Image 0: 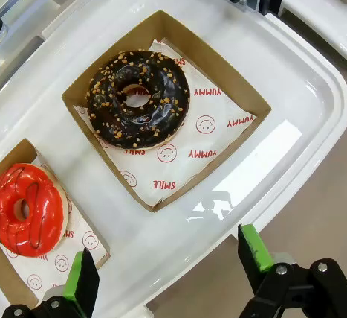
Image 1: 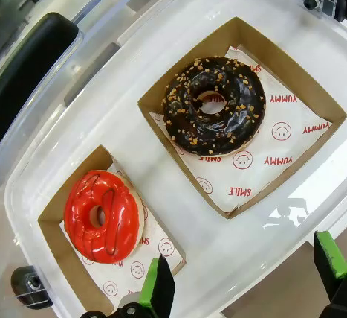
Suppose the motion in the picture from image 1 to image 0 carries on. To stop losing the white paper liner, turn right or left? Left
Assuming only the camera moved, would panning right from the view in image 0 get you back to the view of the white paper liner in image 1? No
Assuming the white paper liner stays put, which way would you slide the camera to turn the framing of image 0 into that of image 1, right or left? Left
